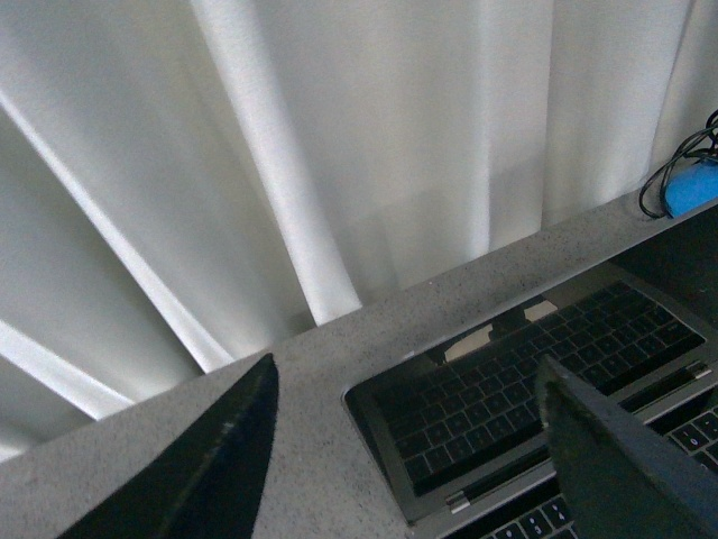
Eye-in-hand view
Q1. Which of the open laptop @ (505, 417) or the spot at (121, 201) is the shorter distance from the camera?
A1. The spot at (121, 201)

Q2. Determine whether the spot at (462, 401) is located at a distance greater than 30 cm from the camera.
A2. Yes

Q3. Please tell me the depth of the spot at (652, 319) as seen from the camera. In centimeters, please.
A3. 39.9 cm

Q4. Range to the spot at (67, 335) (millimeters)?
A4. 377 mm

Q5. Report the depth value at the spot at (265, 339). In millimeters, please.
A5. 482 mm

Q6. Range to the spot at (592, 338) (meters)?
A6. 0.399 m

